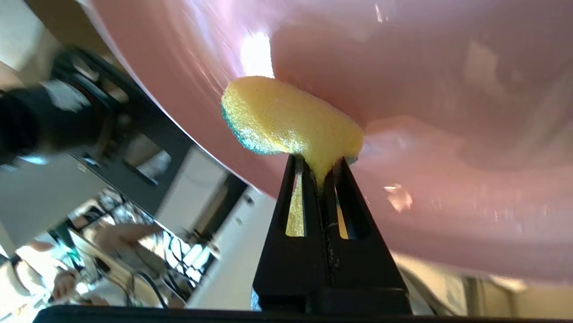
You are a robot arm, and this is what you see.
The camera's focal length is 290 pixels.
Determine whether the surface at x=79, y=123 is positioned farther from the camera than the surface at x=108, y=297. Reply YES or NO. NO
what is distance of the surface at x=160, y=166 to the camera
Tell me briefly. Roughly 37.6 centimeters from the viewpoint.
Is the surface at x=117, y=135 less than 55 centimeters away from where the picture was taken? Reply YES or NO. YES
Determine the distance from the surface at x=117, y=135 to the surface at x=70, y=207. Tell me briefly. About 130.4 centimeters apart.
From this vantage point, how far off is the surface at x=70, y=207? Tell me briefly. About 136.5 centimeters.
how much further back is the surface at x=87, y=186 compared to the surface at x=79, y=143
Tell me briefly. Approximately 111.8 centimeters.
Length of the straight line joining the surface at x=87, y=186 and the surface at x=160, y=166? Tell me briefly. roughly 138.0 centimeters
